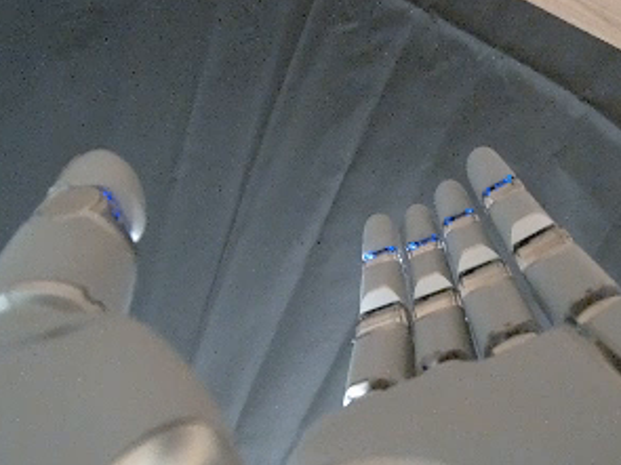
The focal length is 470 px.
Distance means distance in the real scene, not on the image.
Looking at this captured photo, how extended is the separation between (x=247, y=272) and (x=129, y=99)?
0.232m

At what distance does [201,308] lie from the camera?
2.211 ft

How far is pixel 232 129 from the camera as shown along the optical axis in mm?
601

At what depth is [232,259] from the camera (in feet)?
2.103

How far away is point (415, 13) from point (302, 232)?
0.870 feet

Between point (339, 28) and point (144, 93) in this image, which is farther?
point (144, 93)

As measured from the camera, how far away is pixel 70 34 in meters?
0.648

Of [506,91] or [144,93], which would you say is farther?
[144,93]

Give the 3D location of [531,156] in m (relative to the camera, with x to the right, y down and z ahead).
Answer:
(0.241, -0.077, 0.477)

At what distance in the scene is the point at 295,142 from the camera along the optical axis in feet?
1.889

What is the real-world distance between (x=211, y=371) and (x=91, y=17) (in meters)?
0.421

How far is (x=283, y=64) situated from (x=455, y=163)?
220 millimetres

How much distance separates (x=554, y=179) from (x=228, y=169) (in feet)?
1.261

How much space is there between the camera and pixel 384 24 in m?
0.510

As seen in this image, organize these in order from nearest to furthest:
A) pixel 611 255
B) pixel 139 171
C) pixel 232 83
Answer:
1. pixel 611 255
2. pixel 232 83
3. pixel 139 171

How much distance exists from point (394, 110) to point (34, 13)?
43.9 cm

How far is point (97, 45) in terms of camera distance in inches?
25.16

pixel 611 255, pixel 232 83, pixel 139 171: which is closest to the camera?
pixel 611 255

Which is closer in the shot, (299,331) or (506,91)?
(506,91)

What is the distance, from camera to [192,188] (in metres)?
0.638

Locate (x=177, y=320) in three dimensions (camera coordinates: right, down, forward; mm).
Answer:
(-166, 110, 692)

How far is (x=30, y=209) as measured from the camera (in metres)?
0.730

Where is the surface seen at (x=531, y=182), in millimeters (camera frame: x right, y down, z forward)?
(243, -52, 481)
